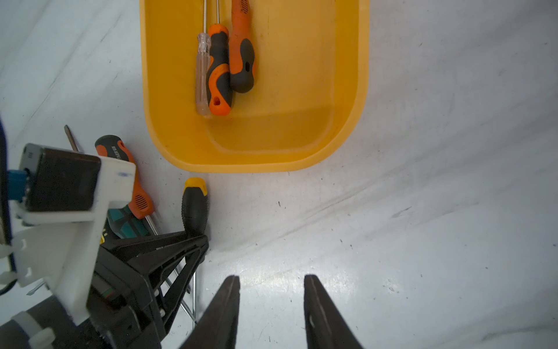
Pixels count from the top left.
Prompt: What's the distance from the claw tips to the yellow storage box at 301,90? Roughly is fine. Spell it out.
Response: Fifteen centimetres.

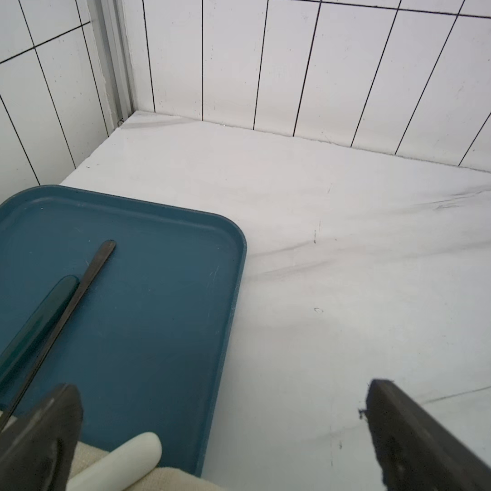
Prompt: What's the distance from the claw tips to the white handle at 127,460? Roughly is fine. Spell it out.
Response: Eleven centimetres.

